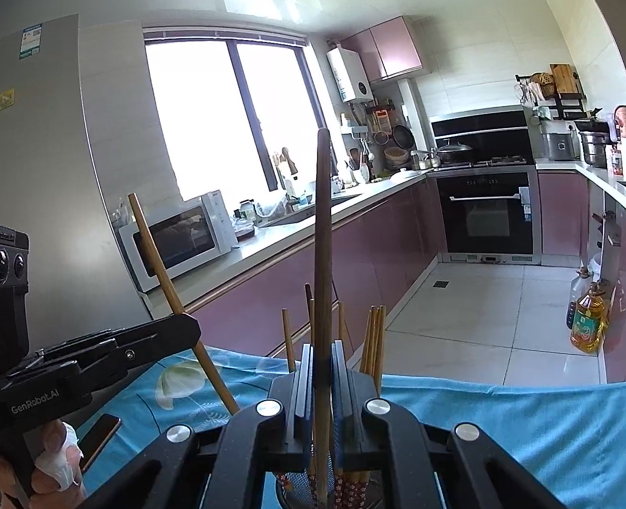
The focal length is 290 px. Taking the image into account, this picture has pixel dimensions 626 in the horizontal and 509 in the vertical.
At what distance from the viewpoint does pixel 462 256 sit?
2219 millimetres

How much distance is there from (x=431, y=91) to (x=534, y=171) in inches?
50.30

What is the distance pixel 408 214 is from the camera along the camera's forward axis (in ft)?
6.38

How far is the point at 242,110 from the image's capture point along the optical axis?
1768 mm

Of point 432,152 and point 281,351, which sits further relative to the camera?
point 432,152

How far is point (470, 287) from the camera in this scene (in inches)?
72.51

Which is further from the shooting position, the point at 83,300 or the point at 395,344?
the point at 395,344

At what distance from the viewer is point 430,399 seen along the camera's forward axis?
1.002ft

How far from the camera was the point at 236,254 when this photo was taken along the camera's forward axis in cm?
106.3

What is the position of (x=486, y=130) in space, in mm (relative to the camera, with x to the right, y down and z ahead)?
(1462, -1098, 1985)

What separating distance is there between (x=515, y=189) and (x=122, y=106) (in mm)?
2516

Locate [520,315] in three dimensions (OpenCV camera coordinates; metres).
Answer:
(1.235, 0.332, 1.368)

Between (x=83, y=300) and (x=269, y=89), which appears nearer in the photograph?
(x=83, y=300)

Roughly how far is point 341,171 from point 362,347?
153.9 cm

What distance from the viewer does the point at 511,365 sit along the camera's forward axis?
1.07 meters

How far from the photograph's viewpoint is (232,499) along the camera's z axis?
41 mm

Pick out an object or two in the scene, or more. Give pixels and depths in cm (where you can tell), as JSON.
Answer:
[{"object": "darker chopstick", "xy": [323, 238]}, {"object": "phone", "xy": [100, 435], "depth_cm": 35.5}, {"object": "light wooden chopstick", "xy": [157, 262]}, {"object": "blue flowered cloth", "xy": [528, 435], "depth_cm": 19.9}]

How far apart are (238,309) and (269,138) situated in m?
1.45
